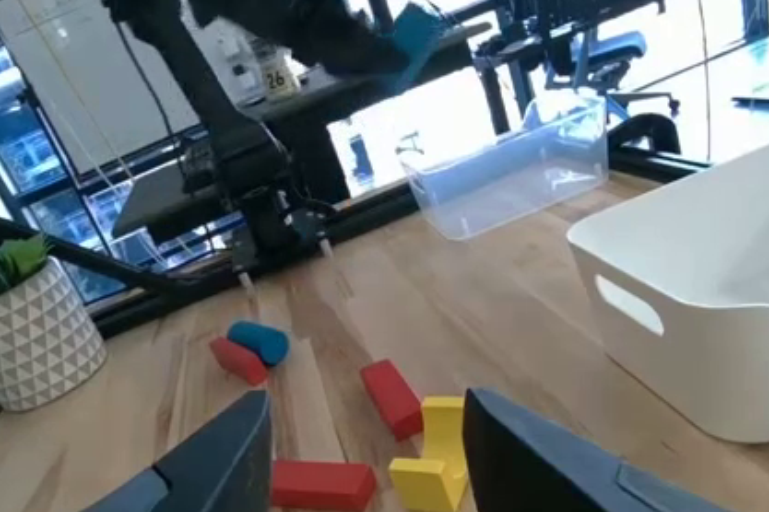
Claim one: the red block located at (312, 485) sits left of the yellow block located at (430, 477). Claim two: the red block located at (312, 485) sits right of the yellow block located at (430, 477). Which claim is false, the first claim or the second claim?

The second claim

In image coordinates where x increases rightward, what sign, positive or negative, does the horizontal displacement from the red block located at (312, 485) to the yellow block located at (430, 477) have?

Positive

